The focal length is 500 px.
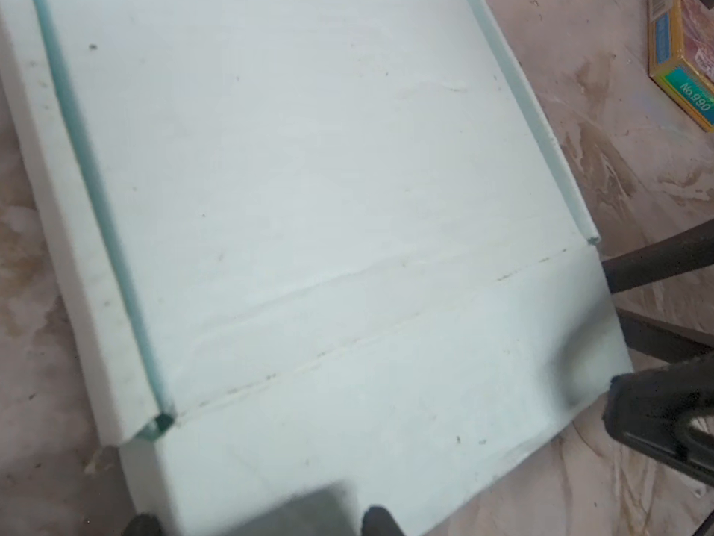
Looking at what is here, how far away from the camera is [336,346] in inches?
4.29

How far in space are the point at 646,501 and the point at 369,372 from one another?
0.552 feet

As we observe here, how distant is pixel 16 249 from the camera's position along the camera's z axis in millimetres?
109

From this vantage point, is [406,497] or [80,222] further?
[406,497]

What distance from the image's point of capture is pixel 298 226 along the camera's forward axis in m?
0.112

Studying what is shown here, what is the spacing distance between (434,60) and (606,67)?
8.46 inches

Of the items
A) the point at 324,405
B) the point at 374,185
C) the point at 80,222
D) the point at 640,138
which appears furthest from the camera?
the point at 640,138

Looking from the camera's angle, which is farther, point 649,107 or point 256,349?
point 649,107

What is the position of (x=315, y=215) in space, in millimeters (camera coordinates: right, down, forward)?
(-10, -11, 115)

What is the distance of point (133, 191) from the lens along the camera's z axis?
0.090 metres

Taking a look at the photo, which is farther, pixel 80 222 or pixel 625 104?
pixel 625 104

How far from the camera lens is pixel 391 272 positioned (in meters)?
0.125

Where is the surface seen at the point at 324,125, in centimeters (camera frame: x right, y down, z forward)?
(-0.9, -3.3, 12.6)

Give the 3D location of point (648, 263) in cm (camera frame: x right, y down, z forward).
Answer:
(9.2, -0.2, 18.6)

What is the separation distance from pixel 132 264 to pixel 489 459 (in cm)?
9.5

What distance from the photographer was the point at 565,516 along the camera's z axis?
0.639 ft

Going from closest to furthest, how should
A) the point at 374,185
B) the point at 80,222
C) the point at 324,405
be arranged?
the point at 80,222 → the point at 324,405 → the point at 374,185

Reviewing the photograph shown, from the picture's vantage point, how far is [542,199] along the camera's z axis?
17.2 centimetres

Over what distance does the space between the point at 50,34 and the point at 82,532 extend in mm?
99

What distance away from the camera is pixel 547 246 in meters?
0.165

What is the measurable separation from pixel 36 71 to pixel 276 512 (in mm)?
89

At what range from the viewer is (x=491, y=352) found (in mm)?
139

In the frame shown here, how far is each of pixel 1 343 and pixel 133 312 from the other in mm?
45
